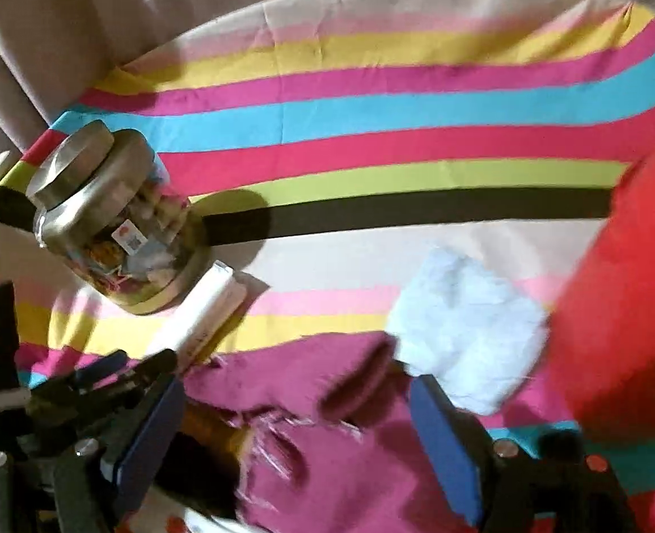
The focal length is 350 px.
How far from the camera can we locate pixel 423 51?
381 millimetres

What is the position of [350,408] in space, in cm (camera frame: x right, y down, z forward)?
(1.4, 7.8, 18.2)

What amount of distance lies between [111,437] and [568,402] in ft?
0.770

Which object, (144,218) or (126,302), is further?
(126,302)

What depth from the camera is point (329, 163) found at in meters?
0.379

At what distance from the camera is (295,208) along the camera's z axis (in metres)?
0.350

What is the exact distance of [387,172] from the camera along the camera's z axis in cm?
34.7

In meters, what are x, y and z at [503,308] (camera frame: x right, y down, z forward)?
(0.113, 0.025, 0.202)

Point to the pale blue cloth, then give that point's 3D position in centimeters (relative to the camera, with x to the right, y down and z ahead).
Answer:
(469, 325), at (8.9, 3.6, 20.4)

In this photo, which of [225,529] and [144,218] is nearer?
[225,529]

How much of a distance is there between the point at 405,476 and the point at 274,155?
0.370 metres

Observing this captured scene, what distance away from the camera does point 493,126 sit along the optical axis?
35.5cm

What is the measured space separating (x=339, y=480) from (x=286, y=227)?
0.233 metres

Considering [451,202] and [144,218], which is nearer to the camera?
[144,218]

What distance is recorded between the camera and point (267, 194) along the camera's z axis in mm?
374

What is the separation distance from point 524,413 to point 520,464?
0.507 ft

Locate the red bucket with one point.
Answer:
(645,291)

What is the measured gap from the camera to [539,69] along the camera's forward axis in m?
0.351

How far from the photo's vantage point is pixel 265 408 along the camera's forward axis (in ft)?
0.636

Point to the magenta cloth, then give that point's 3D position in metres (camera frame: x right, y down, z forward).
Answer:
(350, 467), at (0.015, 0.116, 0.179)
